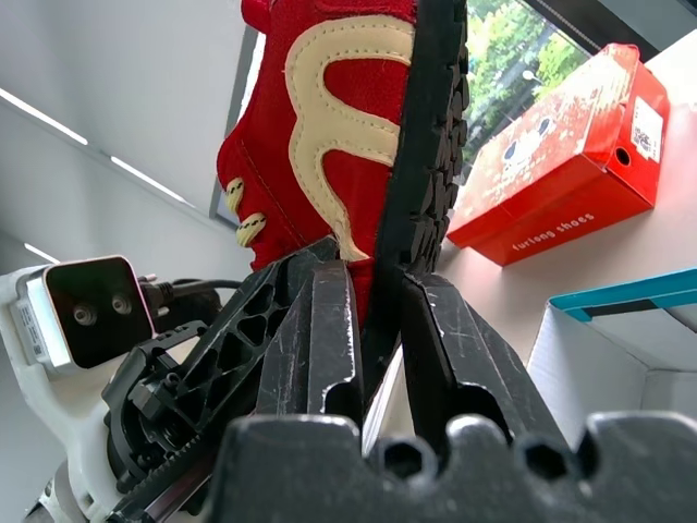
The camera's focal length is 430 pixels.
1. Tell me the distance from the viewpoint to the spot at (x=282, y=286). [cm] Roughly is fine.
Around 12 centimeters.
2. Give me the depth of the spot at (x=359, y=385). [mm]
Looks like 61 millimeters.
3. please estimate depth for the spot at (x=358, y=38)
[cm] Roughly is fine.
10 centimeters.
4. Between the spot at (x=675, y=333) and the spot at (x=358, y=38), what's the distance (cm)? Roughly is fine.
roughly 23 centimeters
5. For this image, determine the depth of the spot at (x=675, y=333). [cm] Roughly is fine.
It's about 23 centimeters away.
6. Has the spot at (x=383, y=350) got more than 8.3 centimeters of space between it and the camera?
yes
